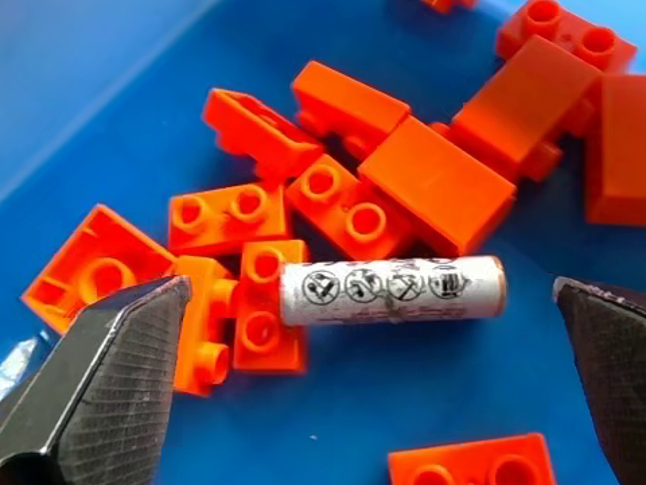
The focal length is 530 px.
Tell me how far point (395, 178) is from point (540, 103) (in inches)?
1.50

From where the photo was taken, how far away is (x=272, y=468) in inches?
4.83

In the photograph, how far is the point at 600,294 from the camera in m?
0.086

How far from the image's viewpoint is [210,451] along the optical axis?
0.127 metres

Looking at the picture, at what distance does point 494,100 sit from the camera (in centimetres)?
12.7

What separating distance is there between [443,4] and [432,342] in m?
0.098

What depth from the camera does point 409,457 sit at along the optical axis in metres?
0.108

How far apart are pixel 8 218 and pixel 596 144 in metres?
0.167

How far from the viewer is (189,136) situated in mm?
162

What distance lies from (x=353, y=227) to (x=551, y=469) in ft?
0.223

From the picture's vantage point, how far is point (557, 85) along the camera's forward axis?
0.407ft

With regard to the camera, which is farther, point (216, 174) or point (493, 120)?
point (216, 174)

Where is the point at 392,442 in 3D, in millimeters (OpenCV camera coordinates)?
(16, 45, 119)

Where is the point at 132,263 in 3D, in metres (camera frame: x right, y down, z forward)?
(-0.049, 0.005, 0.137)

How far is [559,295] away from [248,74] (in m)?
0.112

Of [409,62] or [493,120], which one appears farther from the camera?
[409,62]

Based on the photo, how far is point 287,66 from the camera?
0.163 m

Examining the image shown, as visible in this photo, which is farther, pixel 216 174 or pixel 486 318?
pixel 216 174

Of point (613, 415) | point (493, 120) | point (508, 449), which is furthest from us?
point (493, 120)

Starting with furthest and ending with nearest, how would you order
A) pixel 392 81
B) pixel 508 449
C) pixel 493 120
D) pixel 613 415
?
pixel 392 81 → pixel 493 120 → pixel 508 449 → pixel 613 415

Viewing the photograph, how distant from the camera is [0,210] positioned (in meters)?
0.166

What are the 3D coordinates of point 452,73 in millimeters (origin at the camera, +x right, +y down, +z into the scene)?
(37, -48, 150)

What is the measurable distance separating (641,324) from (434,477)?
0.052m
